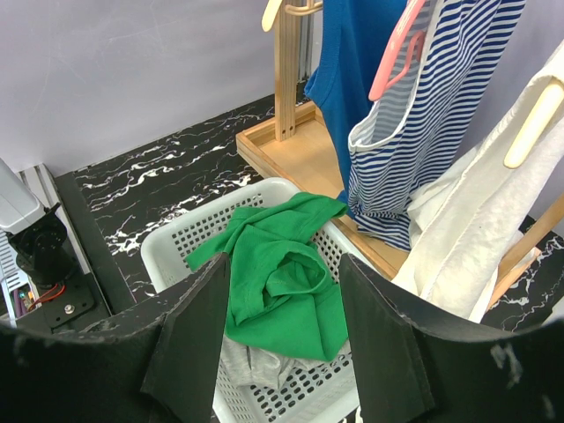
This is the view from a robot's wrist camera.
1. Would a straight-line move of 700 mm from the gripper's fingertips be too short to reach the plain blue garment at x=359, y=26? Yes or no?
No.
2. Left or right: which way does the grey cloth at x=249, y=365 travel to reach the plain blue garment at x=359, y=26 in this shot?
Right.
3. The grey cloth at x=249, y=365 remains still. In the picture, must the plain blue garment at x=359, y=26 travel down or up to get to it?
Down.
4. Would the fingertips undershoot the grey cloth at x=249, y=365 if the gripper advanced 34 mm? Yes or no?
Yes.
